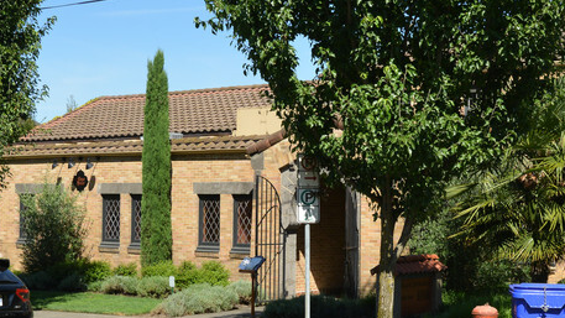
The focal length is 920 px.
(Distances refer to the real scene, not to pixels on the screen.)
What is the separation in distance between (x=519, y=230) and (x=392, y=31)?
4920mm

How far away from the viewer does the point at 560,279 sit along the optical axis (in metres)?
21.1

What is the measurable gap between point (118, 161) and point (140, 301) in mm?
5661

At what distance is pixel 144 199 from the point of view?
2337cm

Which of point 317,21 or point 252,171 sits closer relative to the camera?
point 317,21

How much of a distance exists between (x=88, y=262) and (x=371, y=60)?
15.2 meters

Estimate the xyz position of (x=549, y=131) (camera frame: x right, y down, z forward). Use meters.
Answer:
(4.31, -0.44, 14.77)

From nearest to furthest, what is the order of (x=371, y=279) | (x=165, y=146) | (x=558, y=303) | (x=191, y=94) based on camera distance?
(x=558, y=303) < (x=371, y=279) < (x=165, y=146) < (x=191, y=94)

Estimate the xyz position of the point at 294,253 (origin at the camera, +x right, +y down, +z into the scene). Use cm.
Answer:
(27, 206, 2013)

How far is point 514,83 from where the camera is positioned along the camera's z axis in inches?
473

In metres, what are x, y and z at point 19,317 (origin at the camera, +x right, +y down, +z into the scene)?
(-3.79, 2.28, 13.37)

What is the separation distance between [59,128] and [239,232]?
442 inches

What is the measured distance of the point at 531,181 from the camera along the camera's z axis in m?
15.1

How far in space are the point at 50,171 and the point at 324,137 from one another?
16.7m

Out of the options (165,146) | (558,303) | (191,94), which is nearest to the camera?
(558,303)

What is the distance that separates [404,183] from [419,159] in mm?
959

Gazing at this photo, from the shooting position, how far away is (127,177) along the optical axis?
25.0 m

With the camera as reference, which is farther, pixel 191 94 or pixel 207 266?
pixel 191 94

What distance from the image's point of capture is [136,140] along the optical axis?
1050 inches

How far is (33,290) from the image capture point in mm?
23791

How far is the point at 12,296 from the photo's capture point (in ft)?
43.8

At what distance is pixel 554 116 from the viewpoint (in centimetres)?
1479
